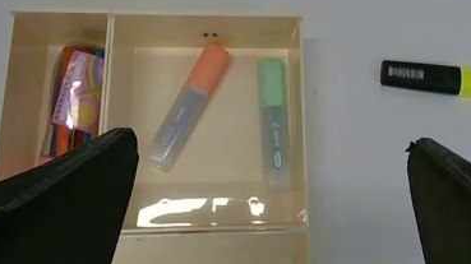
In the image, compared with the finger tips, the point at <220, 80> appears higher.
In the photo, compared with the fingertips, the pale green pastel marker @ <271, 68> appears higher.
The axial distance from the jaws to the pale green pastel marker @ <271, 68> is 22.1cm.
